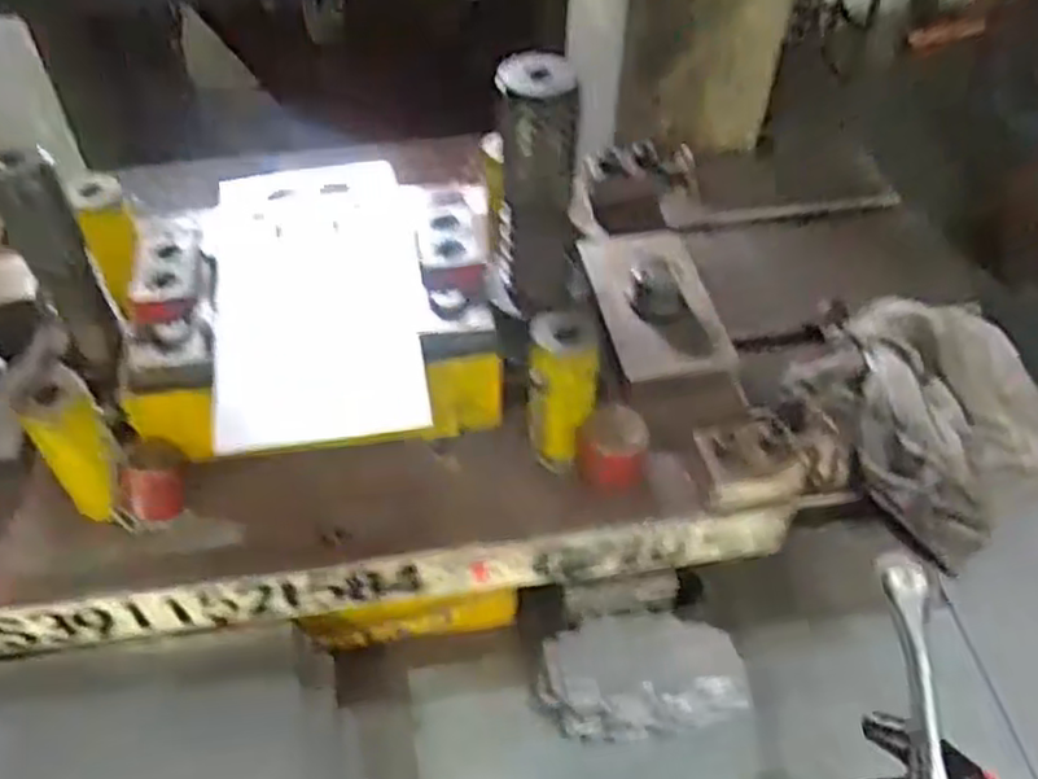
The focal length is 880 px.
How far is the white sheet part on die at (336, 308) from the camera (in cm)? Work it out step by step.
Endpoints: (323, 166), (321, 445)
Physical span ≈ 18.2 cm
Apparent span = √((323 − 321)² + (445 − 166)²) = 279 px
Distance from the camera = focal length × physical span / apparent span = 880 × 18.2 / 279 = 57.4 cm
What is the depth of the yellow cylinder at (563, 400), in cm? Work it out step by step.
Endpoints: (564, 309), (563, 471)
Physical span ≈ 10.1 cm
Apparent span = √((564 − 563)² + (471 − 309)²) = 162 px
Distance from the camera = focal length × physical span / apparent span = 880 × 10.1 / 162 = 54.9 cm
